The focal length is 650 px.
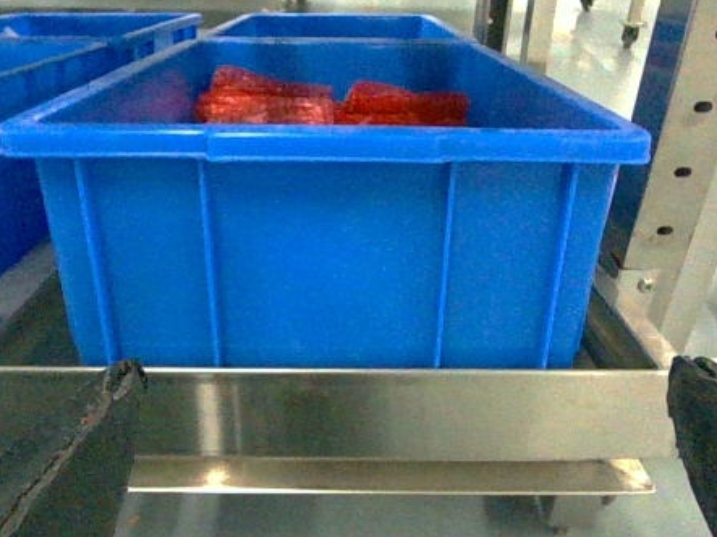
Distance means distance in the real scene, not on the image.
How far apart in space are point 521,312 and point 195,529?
50.8 centimetres

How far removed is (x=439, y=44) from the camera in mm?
789

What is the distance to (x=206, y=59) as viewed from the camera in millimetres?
762

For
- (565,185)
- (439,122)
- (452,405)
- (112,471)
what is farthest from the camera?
(439,122)

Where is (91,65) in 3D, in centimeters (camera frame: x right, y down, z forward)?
(-30.4, -23.1, 71.9)

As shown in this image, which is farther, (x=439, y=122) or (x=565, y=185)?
(x=439, y=122)

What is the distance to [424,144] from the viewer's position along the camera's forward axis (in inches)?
13.20

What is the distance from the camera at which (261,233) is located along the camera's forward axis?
0.368m

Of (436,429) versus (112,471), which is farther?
(436,429)

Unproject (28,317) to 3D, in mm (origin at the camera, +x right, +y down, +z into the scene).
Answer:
(-247, 37, 480)

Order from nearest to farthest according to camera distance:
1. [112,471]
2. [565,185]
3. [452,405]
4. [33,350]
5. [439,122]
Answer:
[112,471]
[565,185]
[452,405]
[33,350]
[439,122]

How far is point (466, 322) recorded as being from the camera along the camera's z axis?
40.1 cm

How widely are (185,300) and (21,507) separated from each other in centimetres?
32.6

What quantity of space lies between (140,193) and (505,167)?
202 millimetres

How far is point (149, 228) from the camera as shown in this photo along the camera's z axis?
1.200 feet

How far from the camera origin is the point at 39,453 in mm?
76

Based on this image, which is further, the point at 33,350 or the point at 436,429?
the point at 33,350

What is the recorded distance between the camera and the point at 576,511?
732 millimetres

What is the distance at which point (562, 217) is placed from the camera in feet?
1.212

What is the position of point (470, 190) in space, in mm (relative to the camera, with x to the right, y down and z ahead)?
(61, -44, 358)

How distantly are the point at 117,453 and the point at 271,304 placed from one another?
302mm

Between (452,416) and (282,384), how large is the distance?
0.107 m

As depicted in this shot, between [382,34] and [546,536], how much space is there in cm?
89.1
